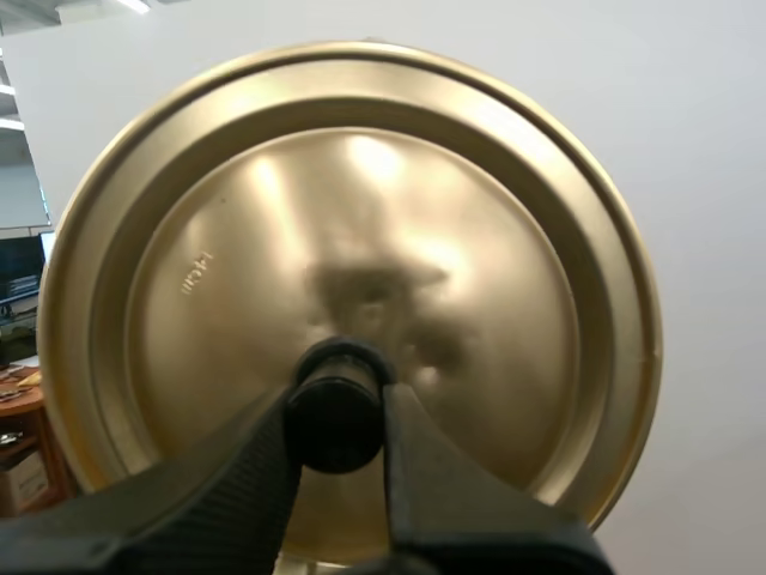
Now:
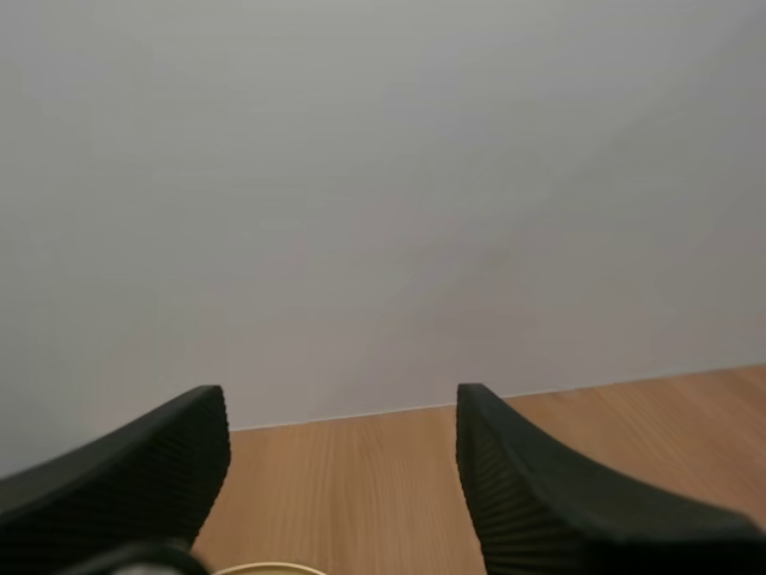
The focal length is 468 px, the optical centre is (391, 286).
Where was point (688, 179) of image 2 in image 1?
out of view
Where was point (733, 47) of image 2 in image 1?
out of view
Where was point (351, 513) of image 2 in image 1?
out of view
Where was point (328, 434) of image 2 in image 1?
out of view
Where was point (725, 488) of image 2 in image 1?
out of view
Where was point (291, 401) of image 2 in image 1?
out of view
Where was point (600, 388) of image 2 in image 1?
out of view
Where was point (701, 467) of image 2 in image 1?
out of view
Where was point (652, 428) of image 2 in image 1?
out of view
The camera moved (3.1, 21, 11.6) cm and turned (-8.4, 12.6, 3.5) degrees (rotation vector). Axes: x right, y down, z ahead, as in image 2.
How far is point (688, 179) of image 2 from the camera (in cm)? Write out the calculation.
In image 1: out of view, so can't triangulate
Estimated depth ≈ 46.2 cm
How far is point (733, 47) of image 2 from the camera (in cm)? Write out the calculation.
In image 1: out of view, so can't triangulate
Estimated depth ≈ 42.0 cm
